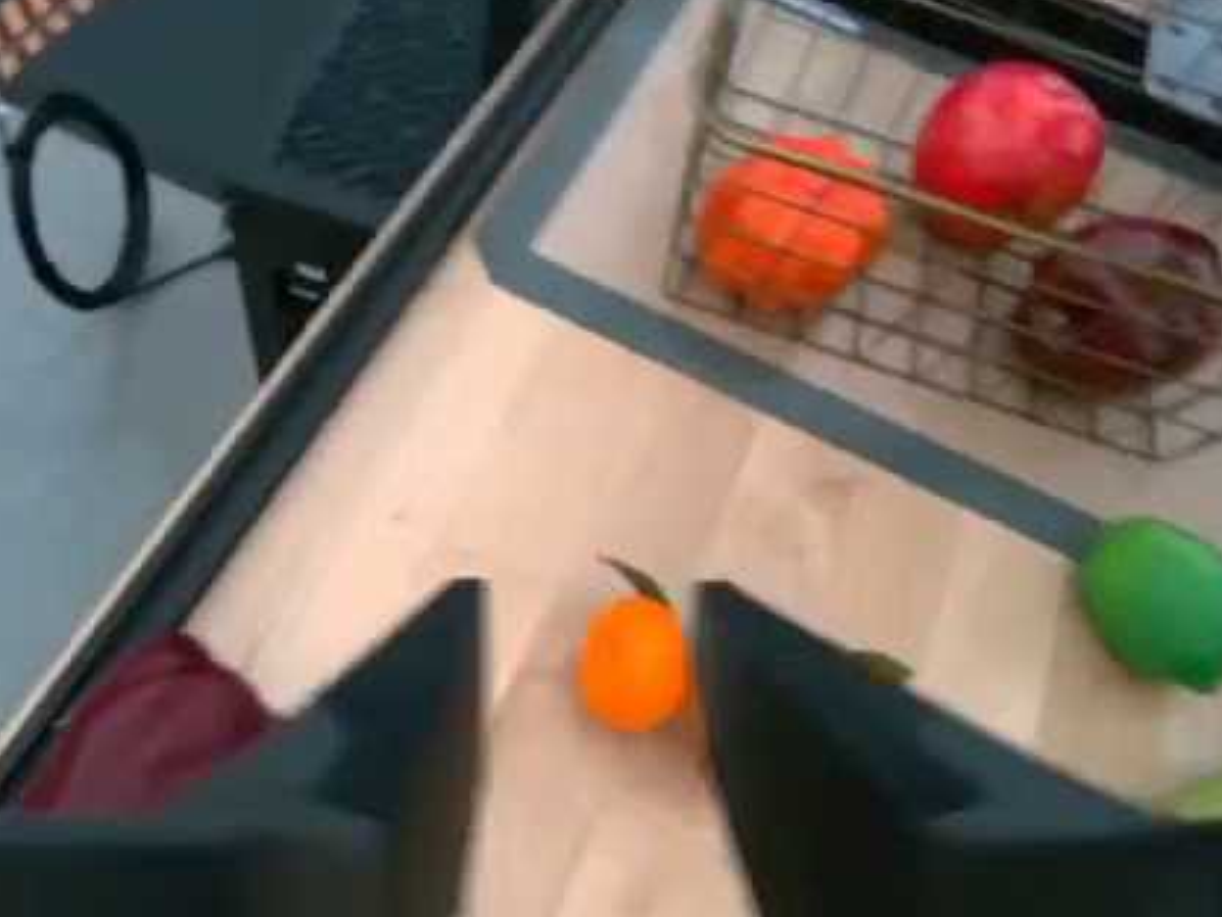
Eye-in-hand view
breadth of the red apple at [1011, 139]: 80 millimetres
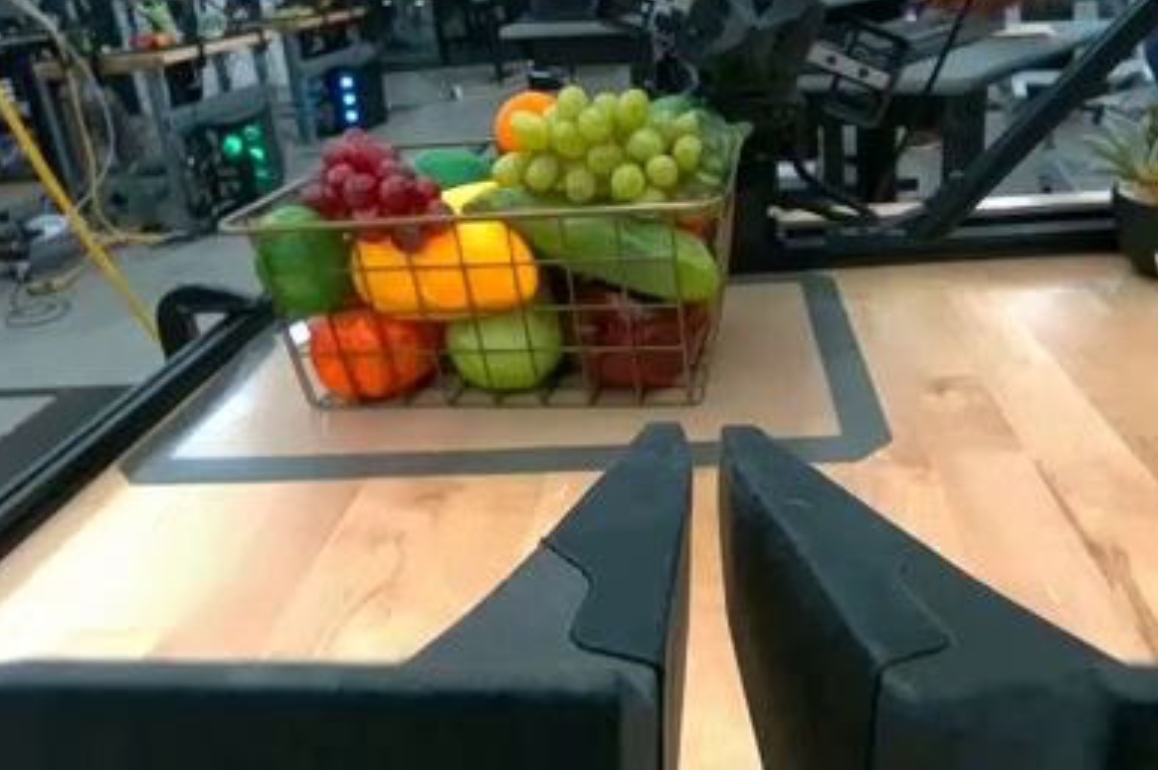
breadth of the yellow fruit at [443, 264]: 49 millimetres
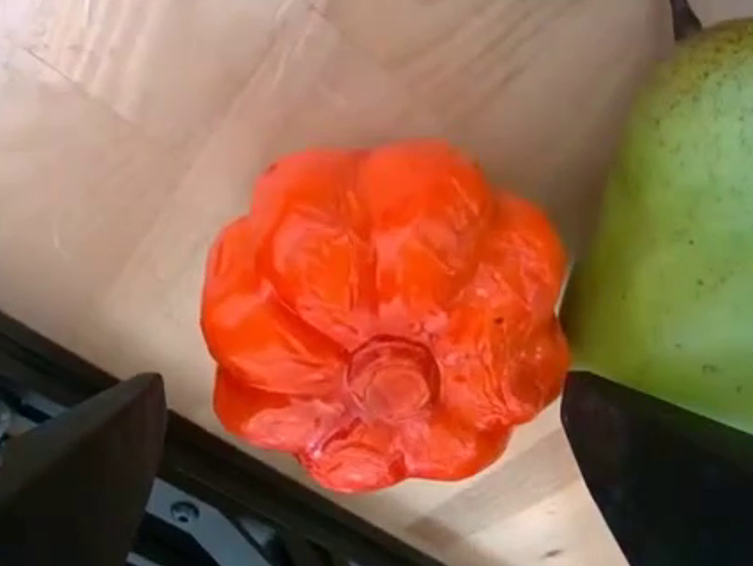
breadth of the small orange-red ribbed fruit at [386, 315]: 61 millimetres
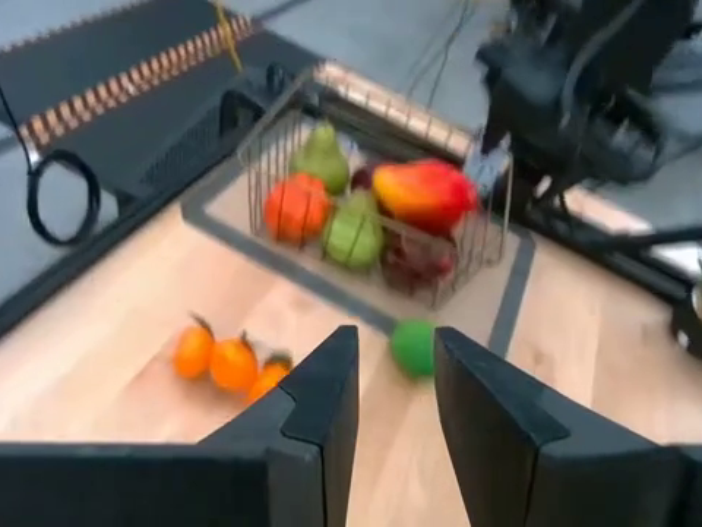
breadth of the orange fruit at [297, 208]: 73 millimetres
